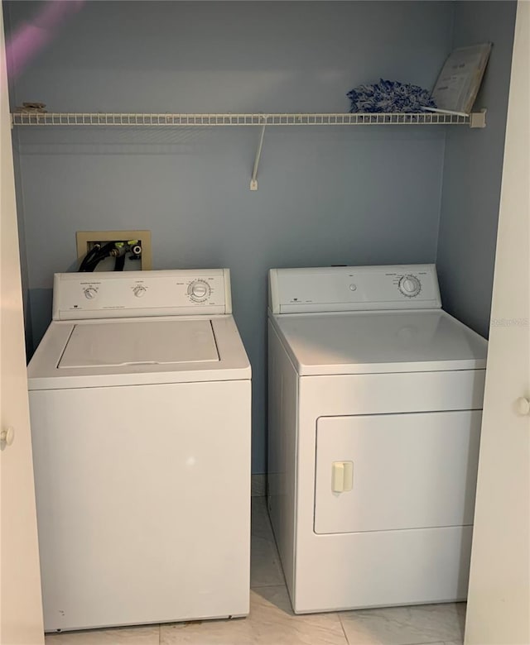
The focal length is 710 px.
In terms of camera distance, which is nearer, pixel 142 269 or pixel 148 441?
pixel 148 441

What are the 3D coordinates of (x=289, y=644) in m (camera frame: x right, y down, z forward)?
(0.07, 0.96, 2.12)

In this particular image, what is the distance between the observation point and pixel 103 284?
2523 millimetres

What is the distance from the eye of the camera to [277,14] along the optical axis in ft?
8.30

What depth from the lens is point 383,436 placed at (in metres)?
2.08

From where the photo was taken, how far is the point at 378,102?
2.47 metres

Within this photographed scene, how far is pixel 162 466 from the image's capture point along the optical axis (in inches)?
79.1

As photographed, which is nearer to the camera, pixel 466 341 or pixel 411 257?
pixel 466 341

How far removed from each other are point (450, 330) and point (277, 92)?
3.48 feet

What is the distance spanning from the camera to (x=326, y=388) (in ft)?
6.65

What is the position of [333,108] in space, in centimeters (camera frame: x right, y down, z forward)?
(25, -79, 263)

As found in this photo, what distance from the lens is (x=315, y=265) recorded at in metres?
2.77

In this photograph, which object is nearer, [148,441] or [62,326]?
[148,441]

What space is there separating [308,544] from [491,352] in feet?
2.69

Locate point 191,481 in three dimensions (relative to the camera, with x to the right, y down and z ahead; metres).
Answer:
(-0.21, 0.46, 2.04)

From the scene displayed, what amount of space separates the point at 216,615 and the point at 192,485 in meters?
0.46

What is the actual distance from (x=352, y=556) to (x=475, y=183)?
1.32m

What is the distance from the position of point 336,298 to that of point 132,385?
3.13ft

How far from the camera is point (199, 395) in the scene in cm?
197

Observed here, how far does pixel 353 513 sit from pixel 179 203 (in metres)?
1.28

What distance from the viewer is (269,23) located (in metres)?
2.53
